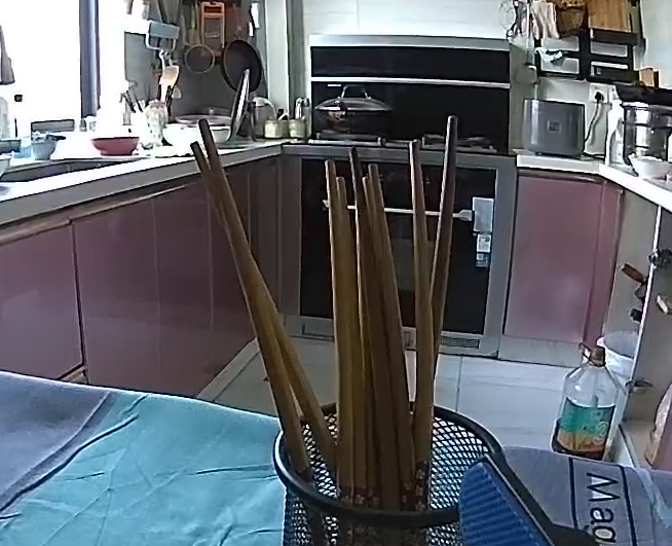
The camera sees the spot at pixel (560, 516) at a depth of 0.34 metres.
The camera sees the spot at pixel (552, 247) at a depth of 2.33 metres.
The camera sees the spot at pixel (433, 513) at a depth of 0.20 metres.
The camera sees the spot at pixel (542, 224) at a depth of 2.32 metres.
The camera sees the spot at pixel (80, 87) at a depth of 2.32 metres.
The camera sees the spot at pixel (198, 292) at a depth of 1.82 metres.
A straight line from the spot at pixel (198, 292) to the spot at pixel (619, 131) would be 1.67 metres long.
The distance of the spot at pixel (552, 247) from the spot at pixel (80, 87) is about 1.96 metres.
